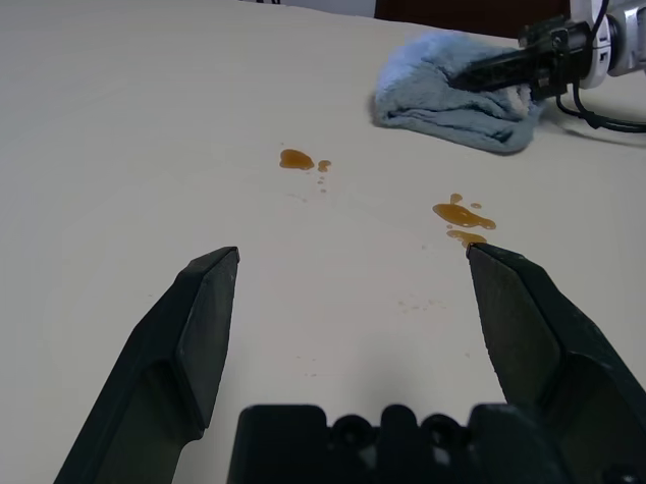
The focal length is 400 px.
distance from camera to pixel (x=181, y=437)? Approx. 8.7 centimetres.
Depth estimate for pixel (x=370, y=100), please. Approx. 46.3 centimetres.
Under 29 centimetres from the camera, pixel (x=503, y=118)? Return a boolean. False
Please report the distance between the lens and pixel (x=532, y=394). Approx. 8.6 centimetres.
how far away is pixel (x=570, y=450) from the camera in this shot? Approx. 7.8 centimetres.
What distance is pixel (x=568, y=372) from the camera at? Approx. 7.8 centimetres.
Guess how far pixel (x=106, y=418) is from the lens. Approx. 6.7 centimetres.
